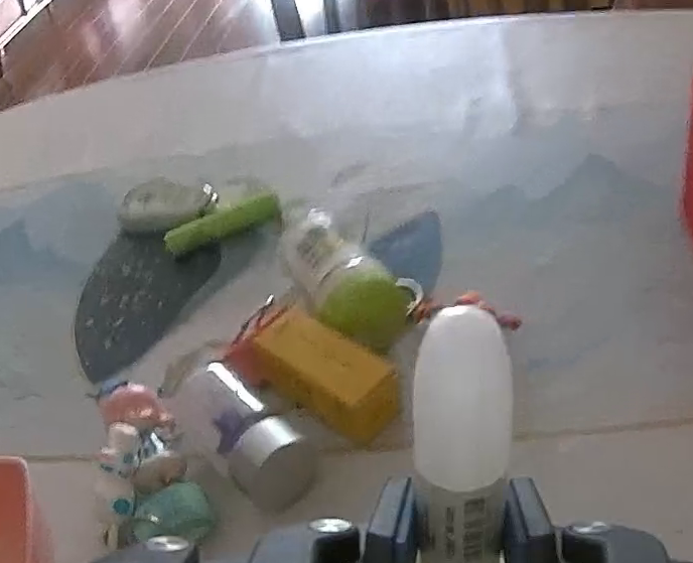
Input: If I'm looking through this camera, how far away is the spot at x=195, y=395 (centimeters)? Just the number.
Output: 34.0
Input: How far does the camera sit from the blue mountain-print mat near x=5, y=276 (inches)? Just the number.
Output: 20.5
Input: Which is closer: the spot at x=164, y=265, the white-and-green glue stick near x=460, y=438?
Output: white-and-green glue stick near x=460, y=438
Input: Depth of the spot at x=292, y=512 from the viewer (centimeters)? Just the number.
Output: 32.6
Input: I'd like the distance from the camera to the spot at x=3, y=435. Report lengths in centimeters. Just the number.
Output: 40.2
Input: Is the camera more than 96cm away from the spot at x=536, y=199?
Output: no
